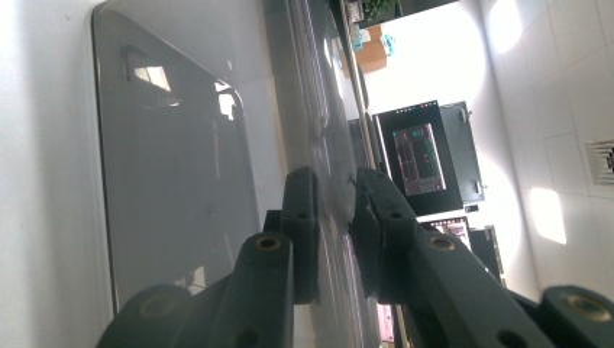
Q1. Let me check the distance from the surface at (x=55, y=332) to the surface at (x=228, y=155). Give it in m. Return JSON.
A1. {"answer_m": 0.165}

Q2. Let me check the distance from the surface at (x=504, y=116) to the surface at (x=606, y=189). Give it in m. Return JSON.
A2. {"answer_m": 1.464}

Q3. Let me check the distance from the surface at (x=191, y=205) to the surface at (x=517, y=232). Give it in m. Return JSON.
A3. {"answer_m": 4.358}

